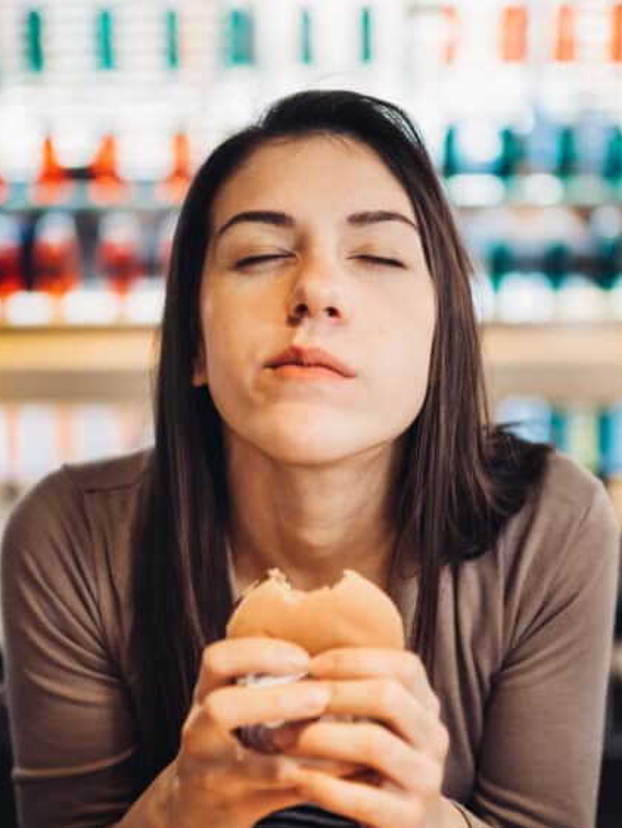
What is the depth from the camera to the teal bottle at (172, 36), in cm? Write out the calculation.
Opposite edges: (171, 9), (171, 70)
Real size across the line of sight ≈ 20.3 cm
Size in pixels = 70 - 9 = 61 px
Focal length ≈ 1350 px
Depth = focal length × real size / size in pixels = 1350 × 20.3 / 61 = 449.3 cm
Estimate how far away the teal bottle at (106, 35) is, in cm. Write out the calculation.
Opposite edges: (102, 8), (105, 70)
Real size across the line of sight ≈ 20.7 cm
Size in pixels = √((105 - 102)² + (70 - 8)²) = 62 px
Depth = focal length × real size / size in pixels = 1350 × 20.7 / 62 = 450.7 cm
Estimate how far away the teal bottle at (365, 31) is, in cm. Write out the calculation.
Opposite edges: (365, 4), (365, 65)
Real size across the line of sight ≈ 20.2 cm
Size in pixels = 65 - 4 = 61 px
Depth = focal length × real size / size in pixels = 1350 × 20.2 / 61 = 447.0 cm
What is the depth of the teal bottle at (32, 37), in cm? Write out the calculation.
Opposite edges: (32, 8), (34, 73)
Real size across the line of sight ≈ 21.4 cm
Size in pixels = √((34 - 32)² + (73 - 8)²) = 65 px
Depth = focal length × real size / size in pixels = 1350 × 21.4 / 65 = 444.5 cm
